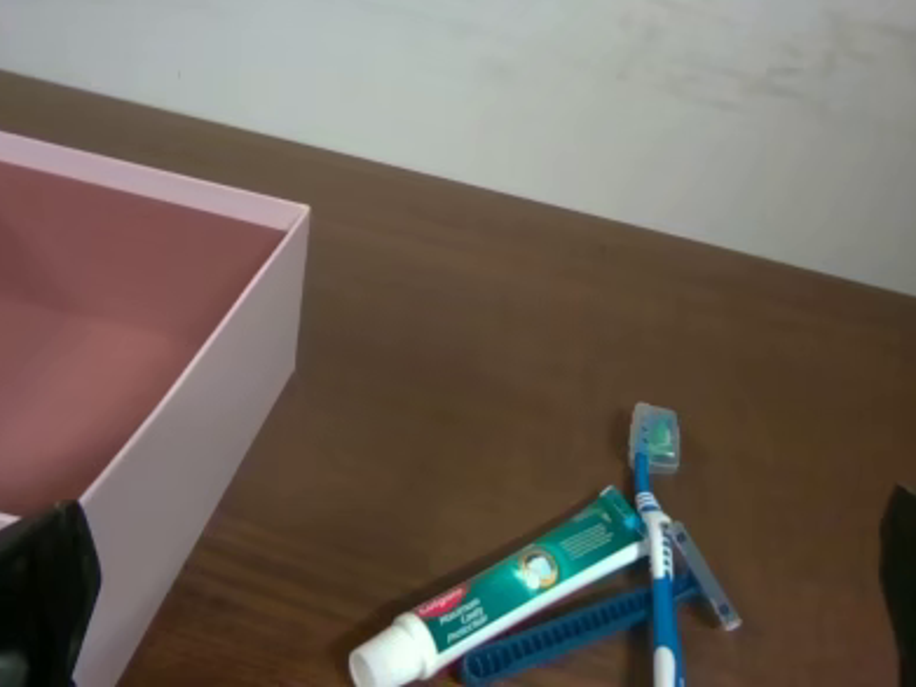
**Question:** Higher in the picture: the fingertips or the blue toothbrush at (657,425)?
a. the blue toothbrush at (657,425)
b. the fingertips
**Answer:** a

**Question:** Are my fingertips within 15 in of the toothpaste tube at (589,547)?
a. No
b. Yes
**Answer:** b

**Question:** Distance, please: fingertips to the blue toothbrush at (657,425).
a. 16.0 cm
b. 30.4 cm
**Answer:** b

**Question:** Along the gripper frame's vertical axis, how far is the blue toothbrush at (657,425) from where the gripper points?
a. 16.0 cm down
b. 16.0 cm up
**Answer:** a

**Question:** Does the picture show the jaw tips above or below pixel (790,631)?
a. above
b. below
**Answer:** a

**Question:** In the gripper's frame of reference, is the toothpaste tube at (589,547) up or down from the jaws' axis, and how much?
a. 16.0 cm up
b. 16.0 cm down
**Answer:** b

